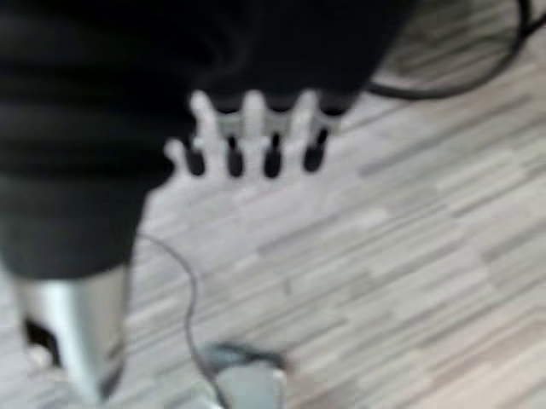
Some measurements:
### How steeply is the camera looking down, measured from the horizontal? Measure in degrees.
About 78°.

